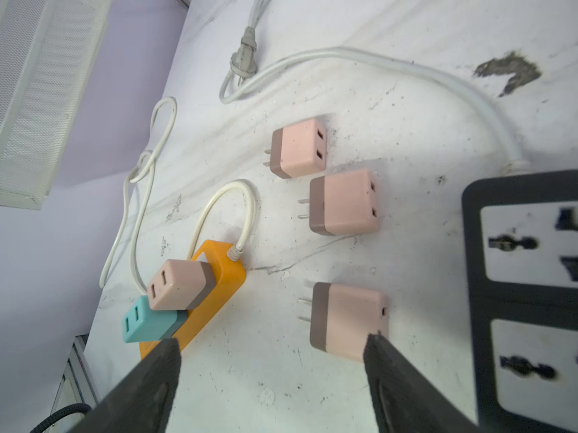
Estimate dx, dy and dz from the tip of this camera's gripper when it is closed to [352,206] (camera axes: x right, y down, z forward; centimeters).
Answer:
(5.3, -5.5, 7.9)

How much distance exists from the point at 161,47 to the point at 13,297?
1.741ft

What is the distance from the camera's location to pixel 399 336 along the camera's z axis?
0.166 metres

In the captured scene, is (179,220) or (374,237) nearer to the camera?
(374,237)

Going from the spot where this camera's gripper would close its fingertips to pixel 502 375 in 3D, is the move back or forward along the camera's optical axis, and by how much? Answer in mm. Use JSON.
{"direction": "forward", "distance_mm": 20}

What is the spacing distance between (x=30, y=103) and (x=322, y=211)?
0.368 metres

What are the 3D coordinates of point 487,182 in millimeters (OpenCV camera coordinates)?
(100, -17, 132)

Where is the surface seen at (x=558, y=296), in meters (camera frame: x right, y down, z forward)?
(0.111, 0.031, 0.112)

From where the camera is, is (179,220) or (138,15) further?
(138,15)

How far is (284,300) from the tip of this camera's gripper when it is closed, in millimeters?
125

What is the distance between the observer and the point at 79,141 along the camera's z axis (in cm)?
42.3

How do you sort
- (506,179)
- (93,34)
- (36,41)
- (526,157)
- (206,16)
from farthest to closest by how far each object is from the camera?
(206,16) > (93,34) > (36,41) > (526,157) > (506,179)

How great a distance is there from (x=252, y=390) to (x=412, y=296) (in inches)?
6.15

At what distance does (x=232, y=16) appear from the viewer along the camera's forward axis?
1.235ft

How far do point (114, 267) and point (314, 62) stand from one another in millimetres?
461

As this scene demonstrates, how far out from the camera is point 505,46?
167mm

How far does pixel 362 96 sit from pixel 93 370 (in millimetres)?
557

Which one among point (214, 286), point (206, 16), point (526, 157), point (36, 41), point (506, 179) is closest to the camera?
point (506, 179)

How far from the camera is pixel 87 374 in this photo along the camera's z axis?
1.326 feet

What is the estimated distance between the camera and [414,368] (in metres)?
0.077

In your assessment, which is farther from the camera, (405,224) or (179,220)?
(179,220)

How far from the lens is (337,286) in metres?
0.169

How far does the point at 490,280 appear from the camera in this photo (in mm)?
124

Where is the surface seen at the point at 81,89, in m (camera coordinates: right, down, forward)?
(-0.296, -0.169, 0.319)

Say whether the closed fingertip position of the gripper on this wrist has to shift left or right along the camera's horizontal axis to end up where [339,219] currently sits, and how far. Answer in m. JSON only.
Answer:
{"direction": "right", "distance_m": 0.044}

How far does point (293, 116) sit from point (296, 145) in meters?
0.062

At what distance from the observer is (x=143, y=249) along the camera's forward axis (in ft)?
1.261
